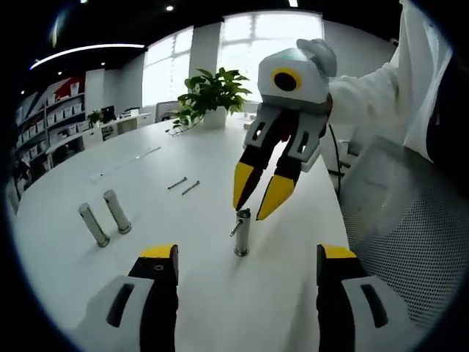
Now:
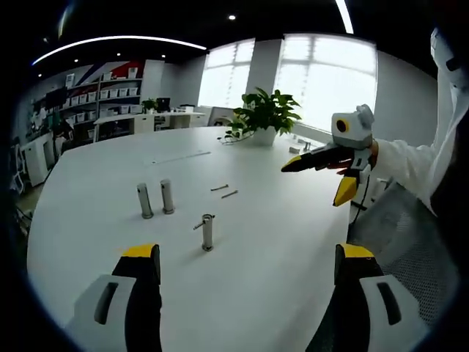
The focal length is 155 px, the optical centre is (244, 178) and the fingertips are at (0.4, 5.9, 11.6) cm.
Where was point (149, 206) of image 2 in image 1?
[100, 231]
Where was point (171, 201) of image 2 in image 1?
[124, 216]
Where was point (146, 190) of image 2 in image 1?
[90, 211]
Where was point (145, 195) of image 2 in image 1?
[91, 218]
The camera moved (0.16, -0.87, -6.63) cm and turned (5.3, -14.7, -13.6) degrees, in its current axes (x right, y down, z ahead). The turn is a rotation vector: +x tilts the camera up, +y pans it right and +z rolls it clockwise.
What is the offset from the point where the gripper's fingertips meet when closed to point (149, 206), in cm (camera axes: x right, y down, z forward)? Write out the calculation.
Same point in image 1: (100, 231)
Lens distortion: too large to triangulate
Estimated depth ≈ 24.9 cm
Right of the camera ≈ -18.0 cm
Down from the camera ≈ 5.2 cm
From the fingertips = (right, down, depth) - fingertips = (-18.0, 5.2, 24.9) - (0.4, 5.9, 11.6) = (-18.4, -0.7, 13.3) cm
Between the fingers? no
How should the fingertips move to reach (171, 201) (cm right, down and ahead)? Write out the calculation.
Same point in image 1: (124, 216)
Lens distortion: too large to triangulate
Estimated depth ≈ 27.5 cm
Right of the camera ≈ -14.1 cm
Down from the camera ≈ 4.3 cm
From the fingertips = (right, down, depth) - fingertips = (-14.1, 4.3, 27.5) - (0.4, 5.9, 11.6) = (-14.5, -1.6, 15.9) cm
Between the fingers? no
